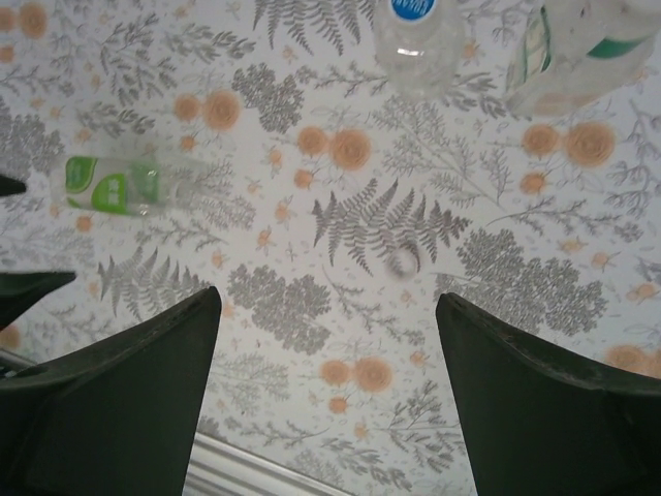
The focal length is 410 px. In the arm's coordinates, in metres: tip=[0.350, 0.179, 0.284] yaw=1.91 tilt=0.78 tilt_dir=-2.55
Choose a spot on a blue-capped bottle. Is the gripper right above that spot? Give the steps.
Blue-capped bottle: pixel (413, 31)
Spot straight below the gripper: (395, 234)
Offset right in the picture ~ 0.022 m
Offset up in the picture ~ 0.137 m
Picture right, in the arm's axes = (cos(yaw), sin(yaw)) = (cos(1.91), sin(1.91)) = (-0.333, 0.943)
Picture up, in the arm's axes = (-sin(yaw), cos(yaw)) = (-0.943, -0.333)
Move = offset right * picture right + offset up * picture up = 0.022 * (-0.333, 0.943) + 0.137 * (-0.943, -0.333) = (-0.137, -0.025) m
New position = tip + move = (0.350, 0.179) + (-0.137, -0.025) = (0.213, 0.154) m
Length of the move = sqrt((-0.137)**2 + (-0.025)**2) = 0.139 m
Lined up (within 0.02 m)? 0.139 >= 0.02, so no
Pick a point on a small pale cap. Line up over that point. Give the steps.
Small pale cap: pixel (403, 261)
Spot straight below the gripper: (395, 234)
Offset right in the picture ~ 0.008 m
Offset up in the picture ~ -0.027 m
Picture right, in the arm's axes = (cos(yaw), sin(yaw)) = (cos(1.91), sin(1.91)) = (-0.333, 0.943)
Picture up, in the arm's axes = (-sin(yaw), cos(yaw)) = (-0.943, -0.333)
Move = offset right * picture right + offset up * picture up = 0.008 * (-0.333, 0.943) + (-0.027) * (-0.943, -0.333) = (0.023, 0.017) m
New position = tip + move = (0.350, 0.179) + (0.023, 0.017) = (0.373, 0.196) m
Length of the move = sqrt(0.023**2 + 0.017**2) = 0.029 m
Lined up to begin with (within 0.02 m)? 0.029 >= 0.02, so no
